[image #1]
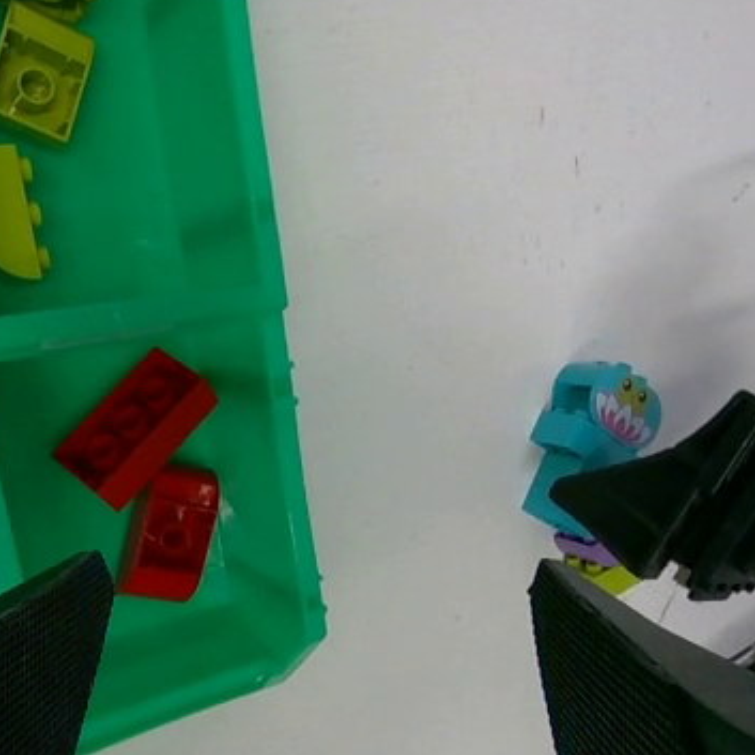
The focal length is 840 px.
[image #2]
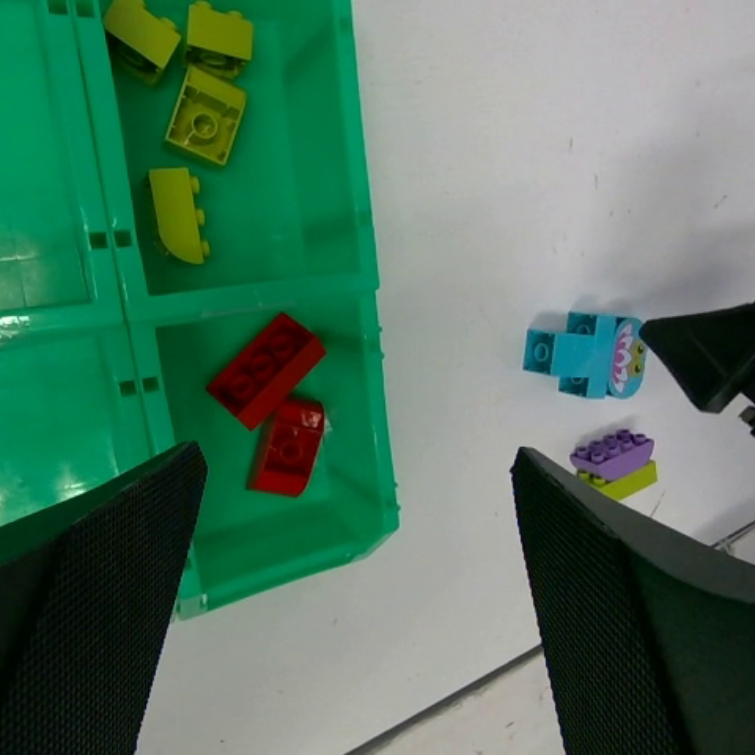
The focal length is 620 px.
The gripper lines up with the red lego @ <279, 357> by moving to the left.
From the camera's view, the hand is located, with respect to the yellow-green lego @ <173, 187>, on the right.
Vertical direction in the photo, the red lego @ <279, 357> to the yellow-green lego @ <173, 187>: up.
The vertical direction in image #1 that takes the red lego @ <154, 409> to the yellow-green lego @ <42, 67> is up.
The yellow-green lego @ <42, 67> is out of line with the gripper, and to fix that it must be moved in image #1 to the right.
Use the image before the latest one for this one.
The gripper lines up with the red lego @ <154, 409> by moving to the left.
